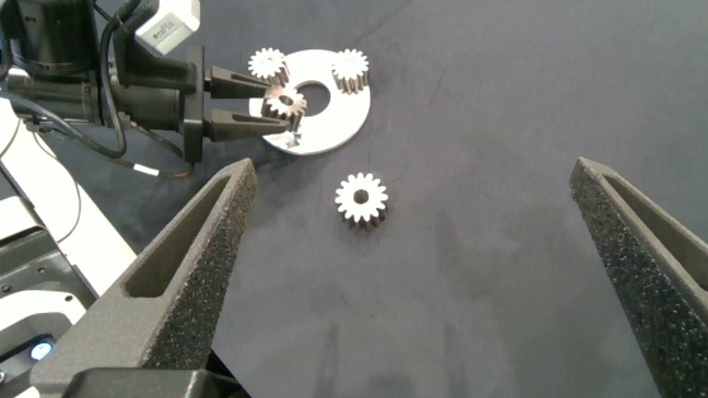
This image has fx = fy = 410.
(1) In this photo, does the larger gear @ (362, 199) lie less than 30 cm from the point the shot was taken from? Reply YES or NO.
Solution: NO
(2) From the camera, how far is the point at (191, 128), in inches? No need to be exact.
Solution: 13 in.
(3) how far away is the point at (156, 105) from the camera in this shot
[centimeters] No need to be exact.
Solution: 34 cm or so.
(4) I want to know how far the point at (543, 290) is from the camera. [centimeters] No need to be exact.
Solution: The camera is 38 cm from the point at (543, 290).
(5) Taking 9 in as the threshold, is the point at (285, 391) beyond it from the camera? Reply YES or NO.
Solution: YES
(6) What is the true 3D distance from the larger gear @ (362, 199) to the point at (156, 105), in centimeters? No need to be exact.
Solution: Best guess: 20 cm.
